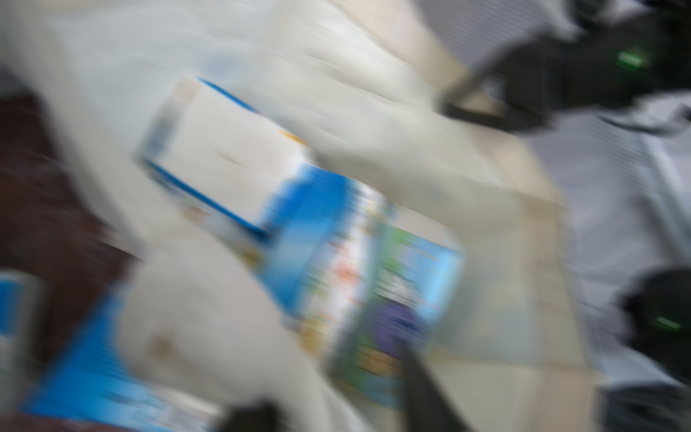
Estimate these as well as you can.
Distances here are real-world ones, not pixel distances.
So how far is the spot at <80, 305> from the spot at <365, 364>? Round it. Approx. 28 cm.
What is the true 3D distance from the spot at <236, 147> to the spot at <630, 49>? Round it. Approx. 28 cm.
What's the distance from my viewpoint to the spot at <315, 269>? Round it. Approx. 17 cm.
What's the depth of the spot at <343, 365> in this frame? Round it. Approx. 19 cm.
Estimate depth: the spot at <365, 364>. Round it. Approx. 18 cm.
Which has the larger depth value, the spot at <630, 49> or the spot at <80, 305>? The spot at <80, 305>.
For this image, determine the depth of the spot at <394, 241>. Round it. Approx. 18 cm.
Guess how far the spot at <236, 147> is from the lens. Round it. Approx. 18 cm.
